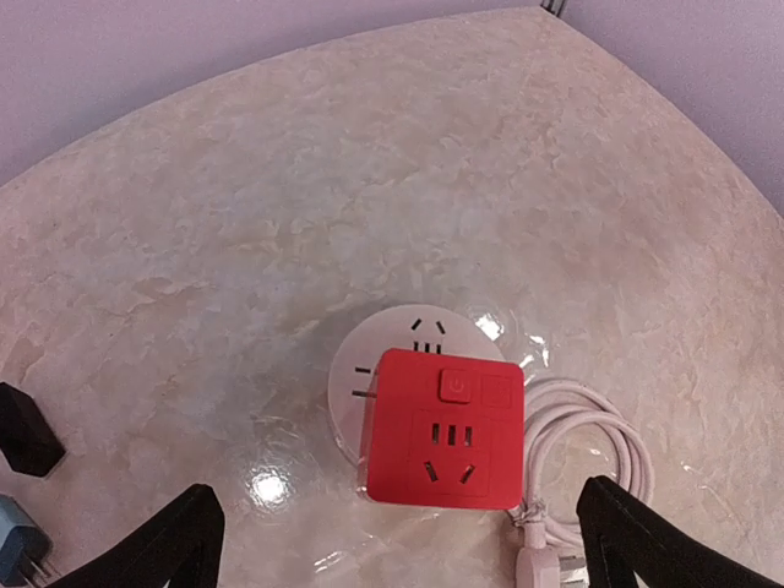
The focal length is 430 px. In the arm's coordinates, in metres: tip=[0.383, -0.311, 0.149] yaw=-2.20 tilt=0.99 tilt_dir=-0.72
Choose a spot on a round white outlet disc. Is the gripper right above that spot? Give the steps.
Round white outlet disc: at (418, 327)
Spot straight below the gripper: (363, 518)
Error right in the image ≈ 0.028 m
Error up in the image ≈ 0.101 m
Image right, in the arm's axes = (cos(yaw), sin(yaw)) = (cos(-2.20), sin(-2.20)) = (-0.589, -0.808)
Image up, in the arm's axes = (-sin(yaw), cos(yaw)) = (0.808, -0.589)
Move = error right × image right + error up × image up = 0.028 × (-0.589, -0.808) + 0.101 × (0.808, -0.589) = (0.065, -0.082) m
Goal = tip + move = (0.383, -0.311) + (0.065, -0.082) = (0.448, -0.393) m
Length of the move = √(0.065² + (-0.082)²) = 0.105 m
Lined up (within 0.02 m)? 0.105 ≥ 0.02, so no
